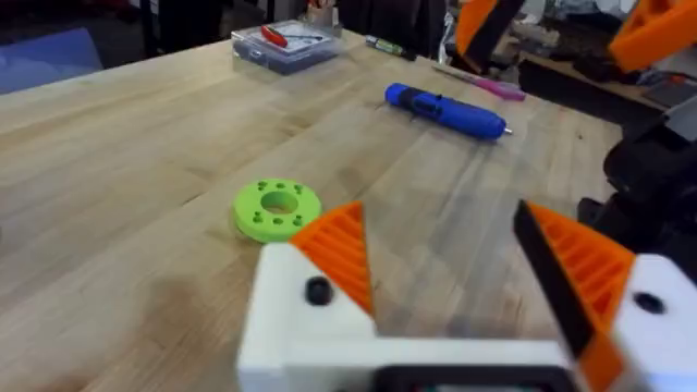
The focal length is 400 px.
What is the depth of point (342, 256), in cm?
12.8
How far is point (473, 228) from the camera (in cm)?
46.4
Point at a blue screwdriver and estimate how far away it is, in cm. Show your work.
Location: (447, 111)
Opposite edges: (443, 126), (452, 98)
Apparent size = sqrt((452 - 443)**2 + (126 - 98)**2) = 29 px
Real size ~ 4.7 cm
Depth = focal length * real size / apparent size = 400 * 4.7 / 29 = 64.8 cm
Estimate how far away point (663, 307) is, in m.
0.105
